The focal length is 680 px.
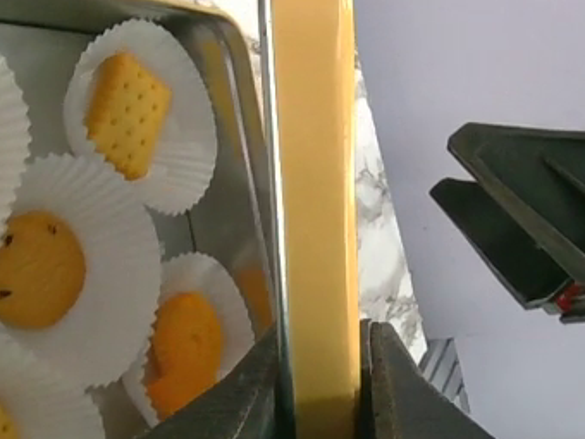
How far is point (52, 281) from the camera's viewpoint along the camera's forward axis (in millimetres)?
255

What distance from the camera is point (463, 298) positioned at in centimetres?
64.3

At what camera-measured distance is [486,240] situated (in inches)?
13.67

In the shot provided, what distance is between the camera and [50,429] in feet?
0.768

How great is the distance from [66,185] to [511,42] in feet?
1.327

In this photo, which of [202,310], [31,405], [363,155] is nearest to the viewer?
[31,405]

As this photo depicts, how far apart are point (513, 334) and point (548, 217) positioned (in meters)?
0.418

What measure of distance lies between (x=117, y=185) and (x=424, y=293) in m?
0.442

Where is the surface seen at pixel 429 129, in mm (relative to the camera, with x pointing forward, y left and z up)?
(591, -121, 79)

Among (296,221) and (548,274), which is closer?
(296,221)

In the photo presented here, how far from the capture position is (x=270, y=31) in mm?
90

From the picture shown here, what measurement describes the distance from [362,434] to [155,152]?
0.757ft

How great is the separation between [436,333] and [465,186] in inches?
13.72

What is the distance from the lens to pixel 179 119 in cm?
31.5

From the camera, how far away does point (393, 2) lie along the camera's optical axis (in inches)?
22.26

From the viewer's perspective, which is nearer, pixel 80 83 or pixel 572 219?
pixel 572 219

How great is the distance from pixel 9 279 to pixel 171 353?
0.081 metres

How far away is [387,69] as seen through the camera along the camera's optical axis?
0.587 m

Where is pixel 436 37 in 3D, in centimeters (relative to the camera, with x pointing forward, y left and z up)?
(56.1, -12.1, 15.2)

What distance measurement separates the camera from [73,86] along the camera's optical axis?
28.4 cm

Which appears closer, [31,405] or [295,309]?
[295,309]

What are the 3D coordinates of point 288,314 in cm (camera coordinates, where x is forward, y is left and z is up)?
(9.6, 0.0, -1.4)

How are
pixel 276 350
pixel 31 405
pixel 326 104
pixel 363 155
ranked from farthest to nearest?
1. pixel 363 155
2. pixel 31 405
3. pixel 276 350
4. pixel 326 104
